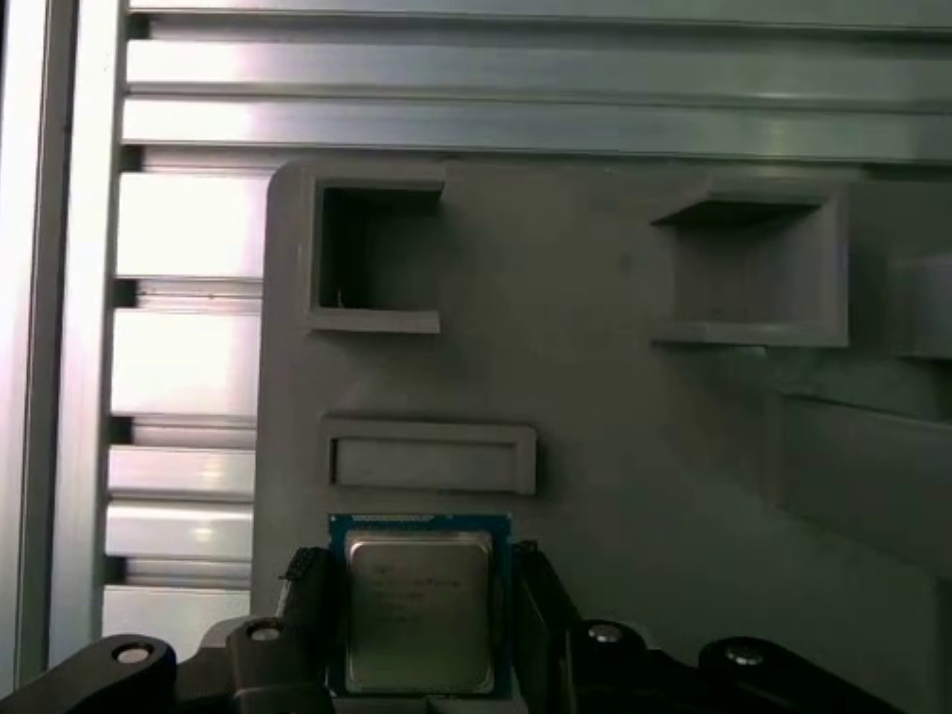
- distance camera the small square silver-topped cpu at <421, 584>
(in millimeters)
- About 145 millimeters
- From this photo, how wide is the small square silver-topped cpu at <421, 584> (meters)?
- About 0.027 meters
